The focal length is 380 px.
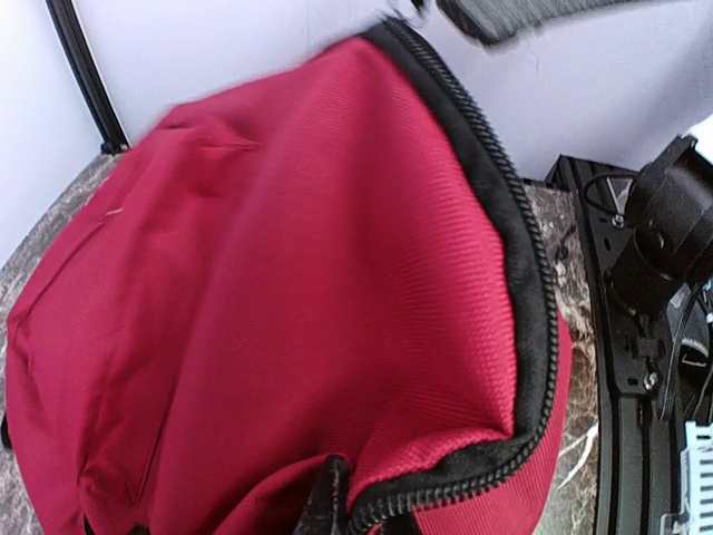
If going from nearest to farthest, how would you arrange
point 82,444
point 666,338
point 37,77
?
point 82,444
point 666,338
point 37,77

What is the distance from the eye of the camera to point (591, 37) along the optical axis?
301 mm

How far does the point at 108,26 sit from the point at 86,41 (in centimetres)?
6.9

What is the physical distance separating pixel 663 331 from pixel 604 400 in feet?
0.302

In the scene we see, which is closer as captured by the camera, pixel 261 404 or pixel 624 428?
pixel 261 404

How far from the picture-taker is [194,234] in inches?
8.39

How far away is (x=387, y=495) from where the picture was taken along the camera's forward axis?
0.069 meters

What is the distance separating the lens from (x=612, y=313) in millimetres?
268

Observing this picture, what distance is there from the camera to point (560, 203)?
0.367 metres

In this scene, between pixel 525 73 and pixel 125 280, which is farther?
pixel 525 73

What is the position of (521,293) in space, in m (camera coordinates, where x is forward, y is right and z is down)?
(0.077, 0.038, 0.005)

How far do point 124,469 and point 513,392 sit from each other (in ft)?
0.764

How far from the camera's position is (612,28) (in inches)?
11.20

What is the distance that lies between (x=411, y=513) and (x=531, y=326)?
0.152 ft

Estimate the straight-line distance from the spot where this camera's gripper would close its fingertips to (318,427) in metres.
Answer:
0.037

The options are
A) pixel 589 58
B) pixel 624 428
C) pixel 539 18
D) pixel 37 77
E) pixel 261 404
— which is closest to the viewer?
pixel 539 18

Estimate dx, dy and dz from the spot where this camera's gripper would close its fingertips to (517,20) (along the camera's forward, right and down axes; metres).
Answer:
(-0.032, 0.032, -0.104)

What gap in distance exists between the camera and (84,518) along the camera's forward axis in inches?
6.85

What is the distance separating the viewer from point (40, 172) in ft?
1.493

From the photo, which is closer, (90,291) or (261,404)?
(261,404)

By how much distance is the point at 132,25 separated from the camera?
16.48 inches

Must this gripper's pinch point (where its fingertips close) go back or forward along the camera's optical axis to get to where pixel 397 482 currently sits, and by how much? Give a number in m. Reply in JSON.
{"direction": "back", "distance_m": 0.020}

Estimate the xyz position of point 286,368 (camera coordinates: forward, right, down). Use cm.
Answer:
(13.5, -2.2, 3.6)

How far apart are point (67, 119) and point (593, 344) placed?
2.515ft

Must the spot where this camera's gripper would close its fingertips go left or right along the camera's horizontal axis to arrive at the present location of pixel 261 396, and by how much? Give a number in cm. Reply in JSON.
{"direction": "left", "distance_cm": 3.5}

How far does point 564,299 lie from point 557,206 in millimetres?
123

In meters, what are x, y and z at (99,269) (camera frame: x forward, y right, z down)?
(0.201, -0.151, 0.000)
